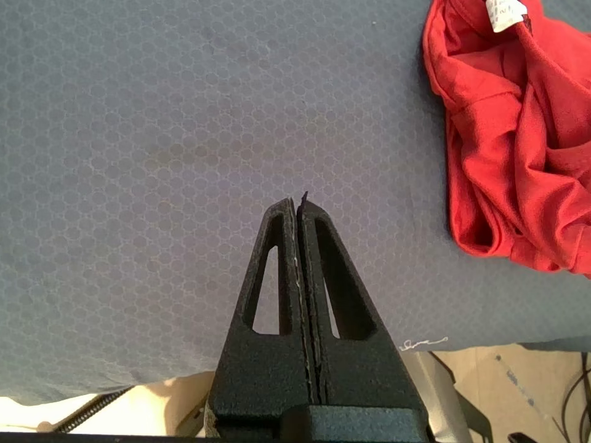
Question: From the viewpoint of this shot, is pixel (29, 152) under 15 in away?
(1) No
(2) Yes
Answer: (2)

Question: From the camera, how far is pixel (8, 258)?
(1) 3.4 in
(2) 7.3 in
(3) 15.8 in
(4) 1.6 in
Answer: (2)

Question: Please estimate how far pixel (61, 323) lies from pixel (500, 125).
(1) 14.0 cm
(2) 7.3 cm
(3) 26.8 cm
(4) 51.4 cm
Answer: (3)

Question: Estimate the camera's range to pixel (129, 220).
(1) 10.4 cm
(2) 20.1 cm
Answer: (2)

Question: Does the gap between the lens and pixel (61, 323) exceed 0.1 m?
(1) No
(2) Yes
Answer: (2)

